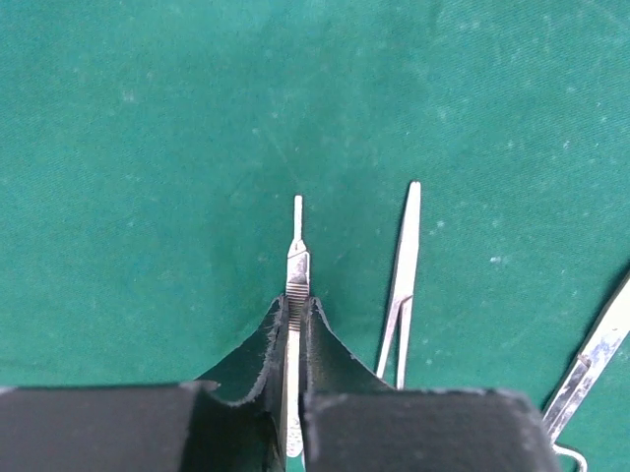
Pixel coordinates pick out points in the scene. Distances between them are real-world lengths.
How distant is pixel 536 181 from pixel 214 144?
0.108 m

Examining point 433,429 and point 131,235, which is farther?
point 131,235

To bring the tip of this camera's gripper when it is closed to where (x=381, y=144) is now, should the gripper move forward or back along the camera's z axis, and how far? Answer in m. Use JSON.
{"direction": "back", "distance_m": 0.023}

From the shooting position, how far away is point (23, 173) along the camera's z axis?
0.138 meters

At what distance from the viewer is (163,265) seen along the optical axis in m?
0.147

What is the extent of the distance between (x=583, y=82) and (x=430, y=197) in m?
0.056

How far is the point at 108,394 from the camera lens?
33 mm

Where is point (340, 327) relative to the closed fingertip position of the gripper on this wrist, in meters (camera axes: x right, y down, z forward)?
(0.015, 0.010, 0.002)

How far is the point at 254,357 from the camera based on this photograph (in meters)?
0.088

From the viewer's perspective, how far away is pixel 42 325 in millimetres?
160

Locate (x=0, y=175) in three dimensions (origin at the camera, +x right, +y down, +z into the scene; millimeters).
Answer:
(-118, -23, 139)

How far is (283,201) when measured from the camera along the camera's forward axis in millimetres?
135

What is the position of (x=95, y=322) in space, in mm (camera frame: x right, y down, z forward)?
(-94, 34, 158)

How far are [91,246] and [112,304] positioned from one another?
25 mm

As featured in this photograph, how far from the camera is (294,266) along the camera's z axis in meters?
0.142

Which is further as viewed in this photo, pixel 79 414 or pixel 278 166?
pixel 278 166

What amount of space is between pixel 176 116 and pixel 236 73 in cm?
2.5

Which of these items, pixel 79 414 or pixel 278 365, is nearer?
pixel 79 414

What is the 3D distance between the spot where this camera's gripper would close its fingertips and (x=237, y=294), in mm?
24

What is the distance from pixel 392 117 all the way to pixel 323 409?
4.22 inches

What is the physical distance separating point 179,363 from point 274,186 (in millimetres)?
88

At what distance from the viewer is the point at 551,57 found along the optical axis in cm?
11.3

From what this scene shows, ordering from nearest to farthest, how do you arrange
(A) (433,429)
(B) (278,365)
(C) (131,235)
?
(A) (433,429), (B) (278,365), (C) (131,235)

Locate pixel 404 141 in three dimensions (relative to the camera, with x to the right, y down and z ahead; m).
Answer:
(0.027, -0.032, 0.125)

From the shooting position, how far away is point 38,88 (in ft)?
0.418

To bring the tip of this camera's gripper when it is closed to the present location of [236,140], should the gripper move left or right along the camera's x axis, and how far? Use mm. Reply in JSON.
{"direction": "left", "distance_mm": 20}

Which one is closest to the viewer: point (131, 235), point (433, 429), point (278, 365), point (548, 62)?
point (433, 429)
